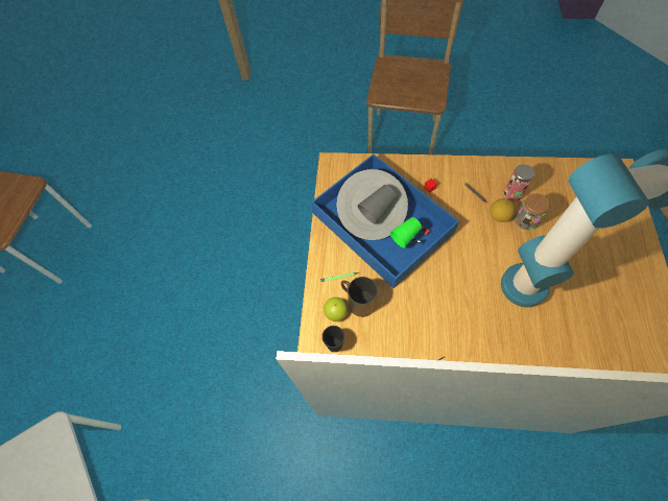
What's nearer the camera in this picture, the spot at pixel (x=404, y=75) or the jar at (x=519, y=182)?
the jar at (x=519, y=182)

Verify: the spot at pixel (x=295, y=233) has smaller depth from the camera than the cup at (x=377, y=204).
no

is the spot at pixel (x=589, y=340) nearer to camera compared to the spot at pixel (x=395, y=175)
yes

